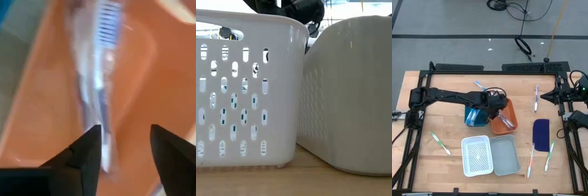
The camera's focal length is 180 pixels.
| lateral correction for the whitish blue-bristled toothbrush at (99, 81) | left |
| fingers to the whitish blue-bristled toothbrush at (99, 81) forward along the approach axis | 3.4 cm |
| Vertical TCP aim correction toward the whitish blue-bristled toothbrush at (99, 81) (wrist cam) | up |
